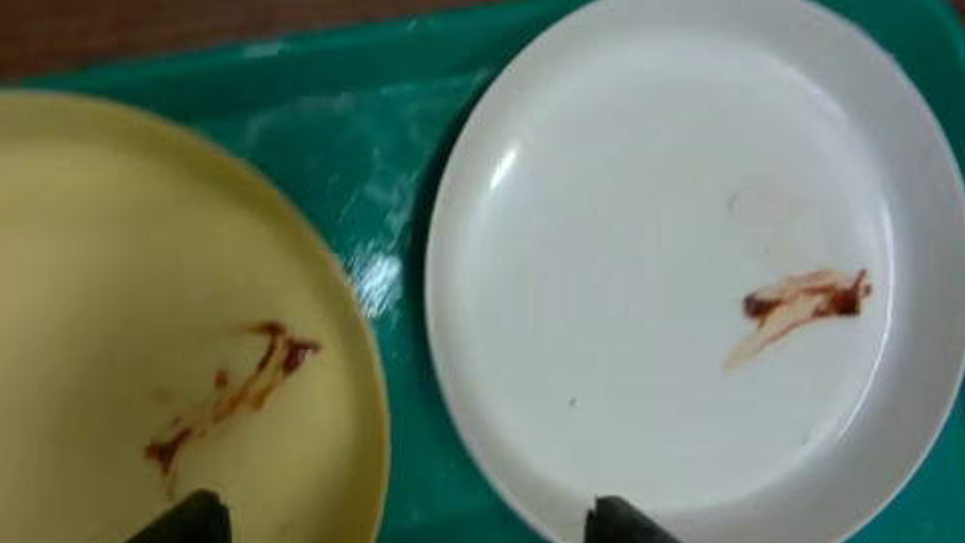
Placing a thin print of this photo face up on a lightbox and looking down, which side would the teal tray at [336, 104] appear on: right or left? -> left
If this photo were rotated 360 degrees, which side would the white plate at [700, 154] be on, right or left? -> right
If this photo were mirrored left to right, would the part of the teal tray at [336, 104] end up on the right half? -> yes
